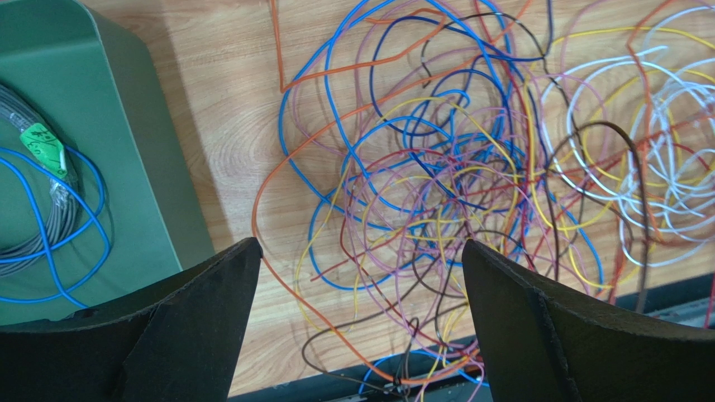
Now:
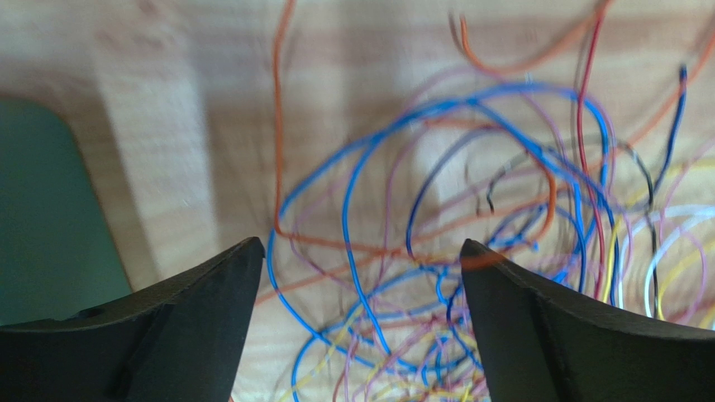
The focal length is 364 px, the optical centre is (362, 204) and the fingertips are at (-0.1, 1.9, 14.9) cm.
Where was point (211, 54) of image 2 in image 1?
out of view
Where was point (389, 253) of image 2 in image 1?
[363, 107]
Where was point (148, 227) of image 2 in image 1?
[197, 118]
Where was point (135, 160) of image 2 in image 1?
[188, 70]
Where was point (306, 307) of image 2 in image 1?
[313, 176]
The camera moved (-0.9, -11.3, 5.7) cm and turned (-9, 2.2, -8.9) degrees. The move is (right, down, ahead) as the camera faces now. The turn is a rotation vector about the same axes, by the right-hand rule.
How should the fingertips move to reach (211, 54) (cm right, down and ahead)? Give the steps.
In image 1: out of view, so can't triangulate
Depth ≈ 13.1 cm
Right of the camera = (x − centre x) × depth / focal length = (211 − 362) × 13.1 / 364 = -5.4 cm
Down from the camera = (y − centre y) × depth / focal length = (54 − 204) × 13.1 / 364 = -5.4 cm
From the fingertips = (right, down, depth) − fingertips = (-5.4, -5.4, 13.1) − (-0.1, 1.9, 14.9) = (-5.3, -7.3, -1.8) cm
Between the fingers? no
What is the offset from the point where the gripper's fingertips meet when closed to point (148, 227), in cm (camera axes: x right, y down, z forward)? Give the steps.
In image 1: (197, 118)
Lens distortion: small
Corrected for the turn = (197, 118) rotated by (9, -2.2, 8.9) degrees = (191, 24)
Shift in y = 24 − 227 = -203 px
Pixels from centre = 24 − 204 = -180 px
Depth = (focal length × move down − pixels from centre × move ahead) / shift = (364 × (-11.3) − (-180) × 5.7) / (-203) = (-4113.2 − (-1026)) / (-203) = -3087.2 / (-203) = 15.2 cm
Right of the camera = (x − centre x) × depth / focal length = (148 − 362) × 15.2 / 364 = -8.9 cm
Down from the camera = (y − centre y) × depth / focal length = (227 − 204) × 15.2 / 364 = 1.0 cm
From the fingertips = (right, down, depth) − fingertips = (-8.9, 1.0, 15.2) − (-0.1, 1.9, 14.9) = (-8.8, -0.9, 0.3) cm
Between the fingers? no
